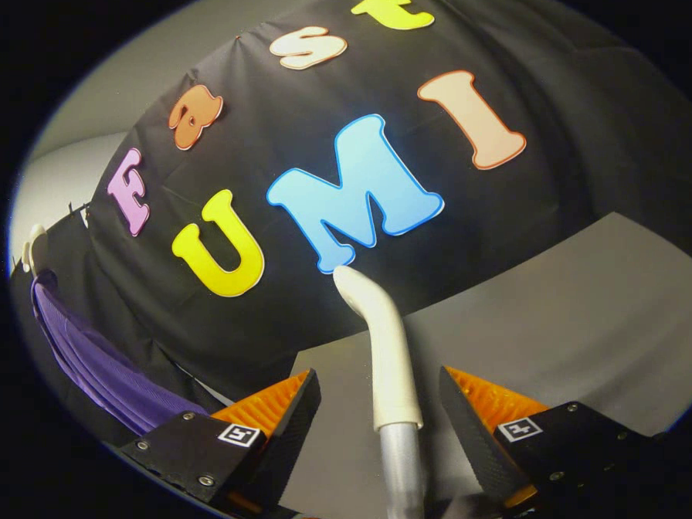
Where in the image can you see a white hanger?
(36, 247)

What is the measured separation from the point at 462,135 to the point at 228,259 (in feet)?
2.34

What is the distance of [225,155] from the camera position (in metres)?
0.58

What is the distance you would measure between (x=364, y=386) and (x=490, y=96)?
730 mm

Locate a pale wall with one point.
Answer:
[105,93]

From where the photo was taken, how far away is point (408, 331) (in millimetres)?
293

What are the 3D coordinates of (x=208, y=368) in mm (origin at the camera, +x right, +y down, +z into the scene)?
(-541, 461, 778)

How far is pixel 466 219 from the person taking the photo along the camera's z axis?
550 millimetres

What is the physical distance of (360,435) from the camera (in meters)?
0.19

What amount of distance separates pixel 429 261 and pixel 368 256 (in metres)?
0.15

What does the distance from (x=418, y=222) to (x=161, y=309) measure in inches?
37.70

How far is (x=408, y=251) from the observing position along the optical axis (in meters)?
0.59

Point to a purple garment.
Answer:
(97,364)

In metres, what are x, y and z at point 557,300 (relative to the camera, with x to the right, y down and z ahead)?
(0.202, 0.044, 0.179)

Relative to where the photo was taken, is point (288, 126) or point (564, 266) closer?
point (564, 266)

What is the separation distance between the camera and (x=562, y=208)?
490 millimetres

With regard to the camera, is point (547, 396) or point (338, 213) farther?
point (338, 213)

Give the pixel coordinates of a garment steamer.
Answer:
(386,348)

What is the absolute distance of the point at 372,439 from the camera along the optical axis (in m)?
0.17

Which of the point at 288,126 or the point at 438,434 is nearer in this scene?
the point at 438,434

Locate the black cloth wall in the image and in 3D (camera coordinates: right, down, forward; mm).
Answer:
(530,209), at (467, -153, 511)

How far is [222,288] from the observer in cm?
70.8
